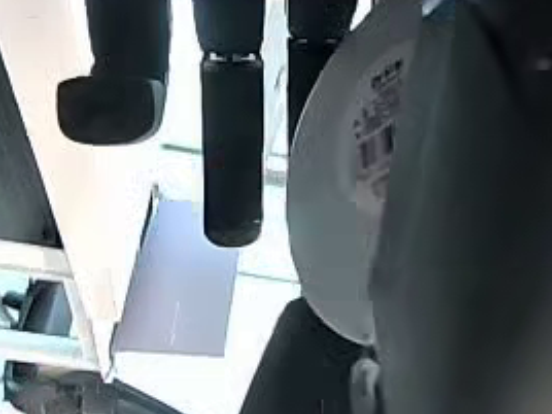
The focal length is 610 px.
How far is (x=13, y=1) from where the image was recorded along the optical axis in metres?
0.266

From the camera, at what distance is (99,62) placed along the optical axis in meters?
0.143

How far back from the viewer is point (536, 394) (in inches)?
2.13

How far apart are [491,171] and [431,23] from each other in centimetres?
1.7

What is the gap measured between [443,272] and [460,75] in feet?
0.058

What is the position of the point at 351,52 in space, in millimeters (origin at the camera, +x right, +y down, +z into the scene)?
(13, -26, 98)

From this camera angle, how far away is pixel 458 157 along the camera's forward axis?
5.2 centimetres

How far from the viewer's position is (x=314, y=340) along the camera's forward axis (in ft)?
0.402

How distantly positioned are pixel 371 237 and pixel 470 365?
1.67 inches

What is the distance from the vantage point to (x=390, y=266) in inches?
2.52

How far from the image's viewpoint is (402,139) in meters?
0.063

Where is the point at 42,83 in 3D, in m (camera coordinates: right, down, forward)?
(-0.124, -0.066, 0.323)

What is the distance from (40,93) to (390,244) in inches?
12.14

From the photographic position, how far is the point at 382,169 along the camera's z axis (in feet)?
0.318

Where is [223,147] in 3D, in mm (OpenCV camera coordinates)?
(-13, -16, 158)

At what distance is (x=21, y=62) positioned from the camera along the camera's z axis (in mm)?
303
